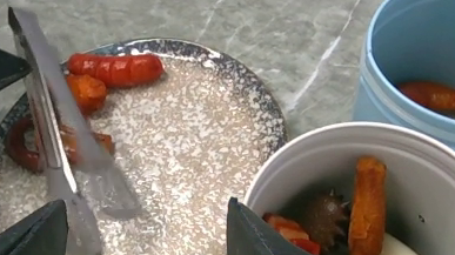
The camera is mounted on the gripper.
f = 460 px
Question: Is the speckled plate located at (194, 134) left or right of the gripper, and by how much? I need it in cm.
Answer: right 3.3

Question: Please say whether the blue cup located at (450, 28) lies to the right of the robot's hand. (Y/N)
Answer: Y

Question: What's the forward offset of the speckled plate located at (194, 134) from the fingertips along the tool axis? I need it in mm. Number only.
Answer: 190

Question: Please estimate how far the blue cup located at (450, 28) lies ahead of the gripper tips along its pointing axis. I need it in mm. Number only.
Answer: 152

